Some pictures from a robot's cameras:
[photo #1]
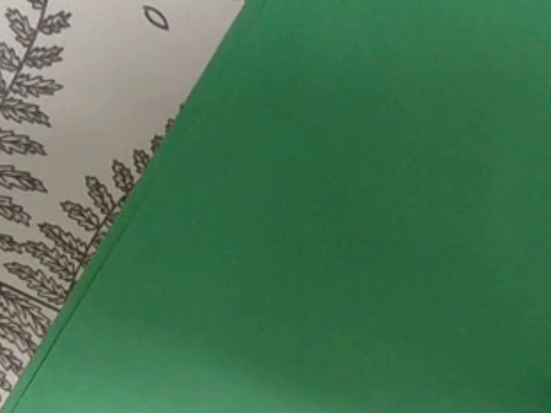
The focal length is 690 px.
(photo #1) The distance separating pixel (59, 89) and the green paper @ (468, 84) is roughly 0.047 meters.
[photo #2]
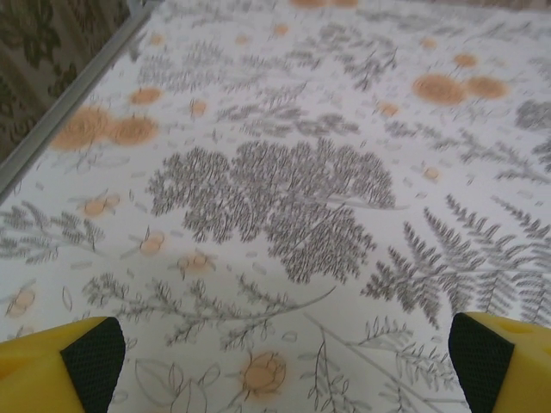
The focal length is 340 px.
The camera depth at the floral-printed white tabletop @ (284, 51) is 0.304 meters.
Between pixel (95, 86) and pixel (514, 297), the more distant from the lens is pixel (95, 86).
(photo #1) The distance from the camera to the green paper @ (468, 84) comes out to 0.079 meters.
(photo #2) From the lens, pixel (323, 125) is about 0.249 meters away.
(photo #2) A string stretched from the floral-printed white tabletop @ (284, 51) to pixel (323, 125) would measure 0.101 meters.
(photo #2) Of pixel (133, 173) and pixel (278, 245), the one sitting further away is pixel (133, 173).
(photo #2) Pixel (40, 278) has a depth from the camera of 0.180 meters.
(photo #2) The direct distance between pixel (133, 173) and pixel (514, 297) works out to 0.237 meters.
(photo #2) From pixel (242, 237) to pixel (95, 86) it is 0.193 meters.
